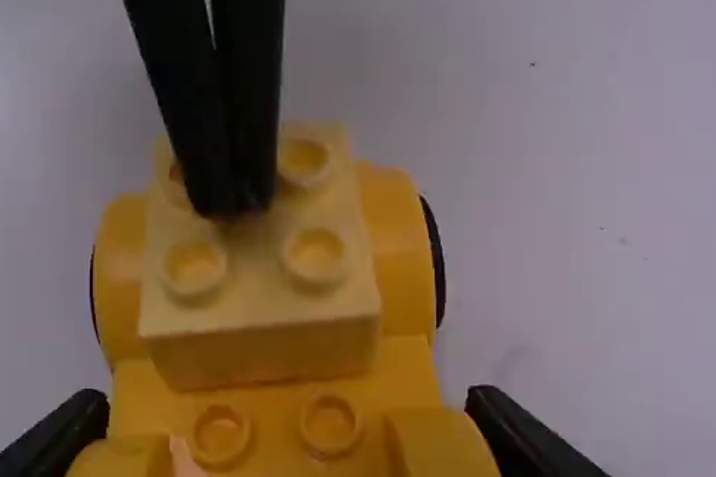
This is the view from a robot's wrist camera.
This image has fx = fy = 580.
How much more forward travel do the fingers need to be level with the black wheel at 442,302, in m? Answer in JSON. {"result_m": 0.019}
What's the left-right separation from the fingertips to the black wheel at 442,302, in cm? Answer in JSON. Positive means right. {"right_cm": 2.8}
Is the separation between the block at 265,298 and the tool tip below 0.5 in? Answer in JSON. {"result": false}
